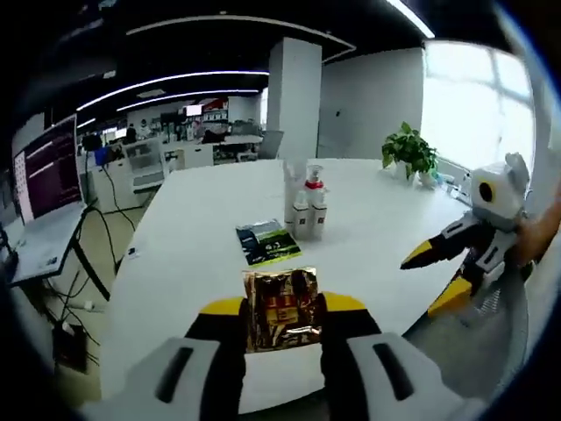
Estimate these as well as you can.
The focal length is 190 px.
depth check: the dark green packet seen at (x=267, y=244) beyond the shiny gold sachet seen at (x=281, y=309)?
yes
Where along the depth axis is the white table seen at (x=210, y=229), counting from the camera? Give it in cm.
46.1 centimetres
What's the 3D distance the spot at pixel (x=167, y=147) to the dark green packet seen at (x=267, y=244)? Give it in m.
2.627 metres
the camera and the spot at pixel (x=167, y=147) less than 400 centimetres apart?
yes
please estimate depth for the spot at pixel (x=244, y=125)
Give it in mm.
3683 millimetres
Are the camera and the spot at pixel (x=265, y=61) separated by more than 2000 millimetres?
yes
